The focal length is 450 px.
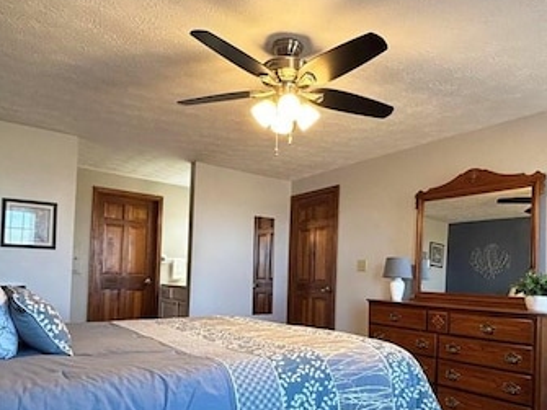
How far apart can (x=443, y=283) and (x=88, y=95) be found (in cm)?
315

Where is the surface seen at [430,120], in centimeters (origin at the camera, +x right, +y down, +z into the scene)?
(124, -64, 363)

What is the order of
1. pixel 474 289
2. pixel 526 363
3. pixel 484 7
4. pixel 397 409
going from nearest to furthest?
pixel 397 409, pixel 484 7, pixel 526 363, pixel 474 289

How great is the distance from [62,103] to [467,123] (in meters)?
3.12

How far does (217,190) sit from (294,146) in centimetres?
128

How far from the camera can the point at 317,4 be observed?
2.19 m

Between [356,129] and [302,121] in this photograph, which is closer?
[302,121]

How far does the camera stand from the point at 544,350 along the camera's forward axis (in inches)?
107

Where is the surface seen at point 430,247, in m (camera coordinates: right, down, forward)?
(1.41, 0.40, 3.98)

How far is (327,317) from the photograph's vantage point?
5.06 metres

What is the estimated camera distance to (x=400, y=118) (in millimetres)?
3603

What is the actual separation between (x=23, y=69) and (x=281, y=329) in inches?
90.7

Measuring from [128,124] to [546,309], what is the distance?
351 cm

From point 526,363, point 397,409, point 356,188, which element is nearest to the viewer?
point 397,409

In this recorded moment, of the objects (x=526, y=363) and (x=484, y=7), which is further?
(x=526, y=363)

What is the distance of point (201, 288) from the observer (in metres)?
5.05

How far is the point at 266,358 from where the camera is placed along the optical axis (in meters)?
1.47

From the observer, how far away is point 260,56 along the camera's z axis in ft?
8.89

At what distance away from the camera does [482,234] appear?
11.8ft

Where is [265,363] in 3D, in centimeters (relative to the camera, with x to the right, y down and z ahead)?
(-3, 53, 143)

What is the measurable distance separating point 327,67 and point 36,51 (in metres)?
1.72

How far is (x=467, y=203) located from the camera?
12.3ft
